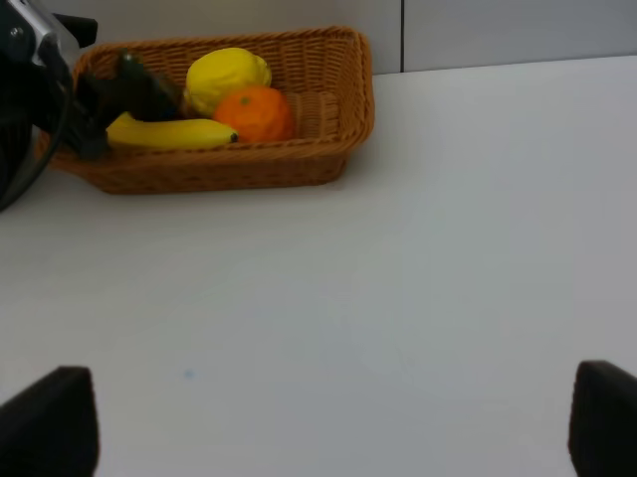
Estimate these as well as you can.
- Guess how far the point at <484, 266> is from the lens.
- Approx. 18.8 in
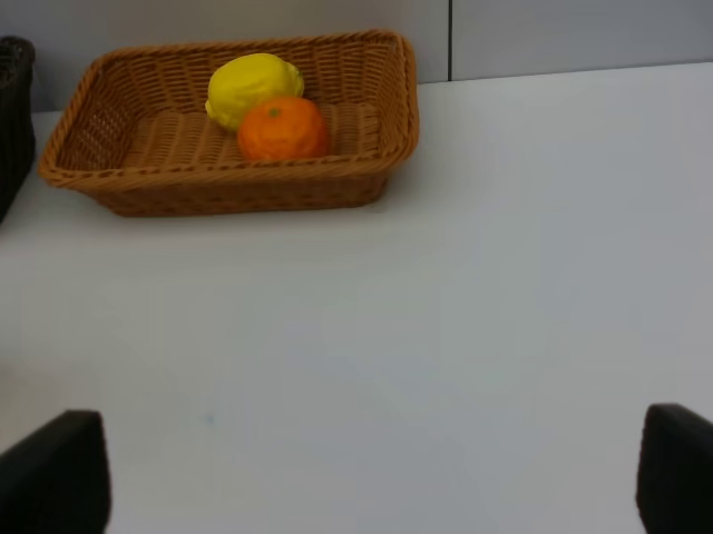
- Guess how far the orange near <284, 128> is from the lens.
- Approx. 20.9 in
